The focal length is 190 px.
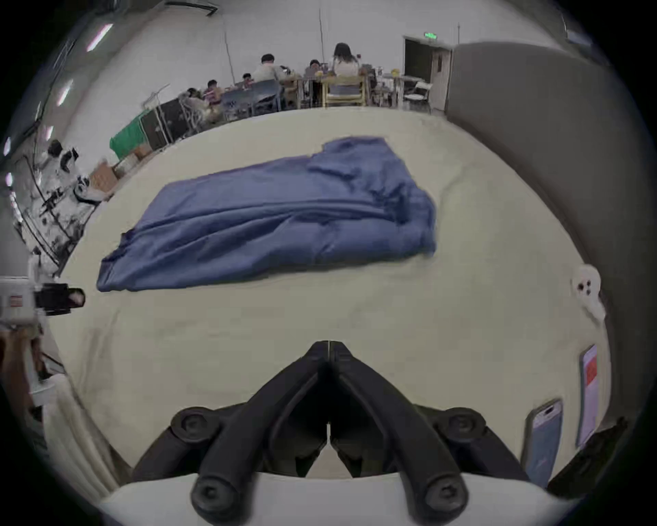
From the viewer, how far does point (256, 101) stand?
2.087 m

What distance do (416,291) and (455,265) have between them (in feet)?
0.221

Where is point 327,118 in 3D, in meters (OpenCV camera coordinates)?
(-0.005, -0.602, 0.668)

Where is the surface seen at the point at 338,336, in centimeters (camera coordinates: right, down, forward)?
(1.0, 6.6, 17.0)

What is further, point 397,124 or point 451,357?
point 397,124

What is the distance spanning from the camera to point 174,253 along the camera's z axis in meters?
0.238

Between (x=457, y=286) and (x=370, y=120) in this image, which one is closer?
(x=457, y=286)

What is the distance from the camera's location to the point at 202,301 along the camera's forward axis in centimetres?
19.9

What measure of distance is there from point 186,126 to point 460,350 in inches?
251.78

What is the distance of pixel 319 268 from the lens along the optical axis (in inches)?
8.52

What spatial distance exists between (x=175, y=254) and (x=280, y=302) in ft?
0.640

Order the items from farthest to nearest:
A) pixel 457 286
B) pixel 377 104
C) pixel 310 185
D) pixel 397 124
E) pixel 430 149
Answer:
pixel 377 104, pixel 397 124, pixel 430 149, pixel 310 185, pixel 457 286

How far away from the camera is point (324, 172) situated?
34.2cm

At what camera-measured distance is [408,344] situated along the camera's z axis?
156 millimetres

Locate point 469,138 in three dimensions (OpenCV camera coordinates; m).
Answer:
(0.579, -0.510, 0.549)

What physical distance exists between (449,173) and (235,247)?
1.417ft

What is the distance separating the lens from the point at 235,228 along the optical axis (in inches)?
10.05

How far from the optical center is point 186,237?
25.8 centimetres

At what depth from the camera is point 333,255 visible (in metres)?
0.222

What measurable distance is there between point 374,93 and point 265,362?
4.034 meters

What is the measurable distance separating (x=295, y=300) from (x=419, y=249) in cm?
15.6

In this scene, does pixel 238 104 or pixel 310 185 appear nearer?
pixel 310 185

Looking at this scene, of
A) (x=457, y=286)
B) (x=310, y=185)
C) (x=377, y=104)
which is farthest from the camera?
(x=377, y=104)
